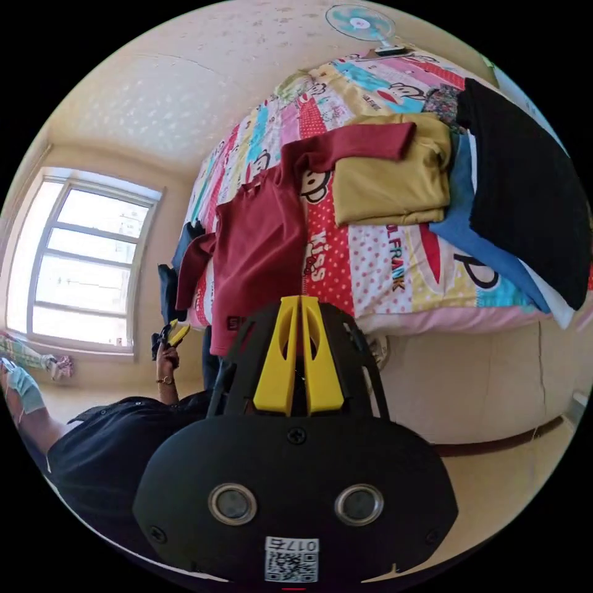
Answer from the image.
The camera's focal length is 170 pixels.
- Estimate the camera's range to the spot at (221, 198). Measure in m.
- 0.800 meters
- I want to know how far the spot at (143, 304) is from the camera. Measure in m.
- 1.386 meters
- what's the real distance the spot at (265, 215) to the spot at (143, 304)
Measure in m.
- 1.768 meters
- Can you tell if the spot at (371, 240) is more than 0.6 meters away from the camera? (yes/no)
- No
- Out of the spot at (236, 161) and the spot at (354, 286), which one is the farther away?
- The spot at (236, 161)
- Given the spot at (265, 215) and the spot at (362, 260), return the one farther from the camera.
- The spot at (265, 215)
